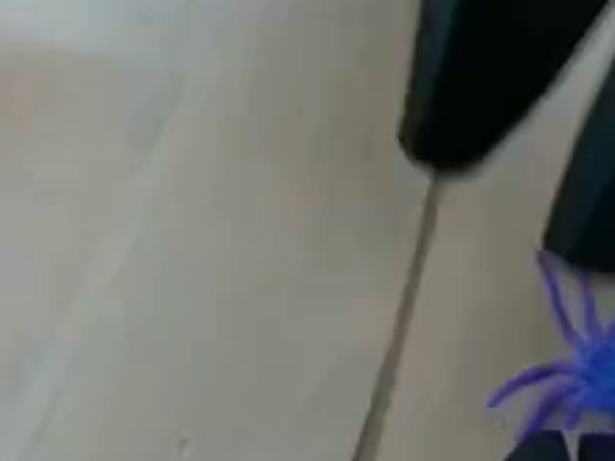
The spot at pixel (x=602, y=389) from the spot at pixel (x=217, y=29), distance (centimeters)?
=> 8.9 cm
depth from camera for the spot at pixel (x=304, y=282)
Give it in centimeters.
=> 12.7 cm
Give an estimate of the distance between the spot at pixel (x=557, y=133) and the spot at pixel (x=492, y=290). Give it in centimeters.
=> 3.4 cm
